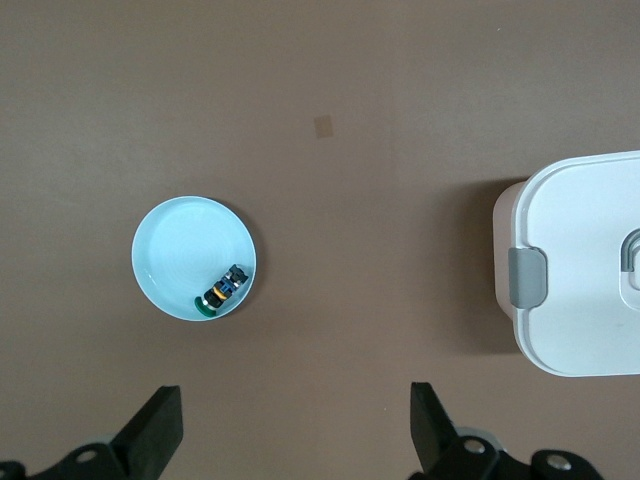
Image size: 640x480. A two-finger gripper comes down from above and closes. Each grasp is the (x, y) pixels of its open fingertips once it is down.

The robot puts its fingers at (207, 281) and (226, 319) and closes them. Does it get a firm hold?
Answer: Yes

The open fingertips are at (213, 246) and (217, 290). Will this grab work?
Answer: No

